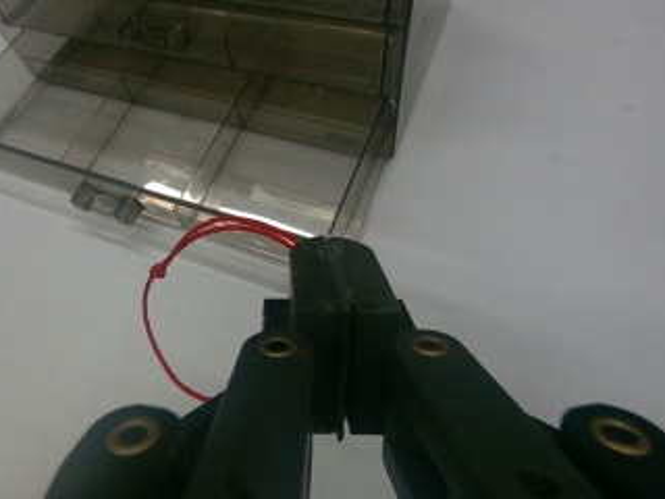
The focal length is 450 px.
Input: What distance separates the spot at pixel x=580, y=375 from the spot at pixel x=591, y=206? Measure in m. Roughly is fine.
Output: 0.08
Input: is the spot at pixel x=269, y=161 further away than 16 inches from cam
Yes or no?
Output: no
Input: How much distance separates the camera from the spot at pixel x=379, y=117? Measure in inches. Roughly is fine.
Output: 8
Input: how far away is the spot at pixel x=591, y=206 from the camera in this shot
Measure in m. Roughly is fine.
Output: 0.21
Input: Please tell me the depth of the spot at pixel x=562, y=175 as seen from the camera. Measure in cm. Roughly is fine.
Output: 22
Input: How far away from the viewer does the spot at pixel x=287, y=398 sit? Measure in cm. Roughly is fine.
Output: 6
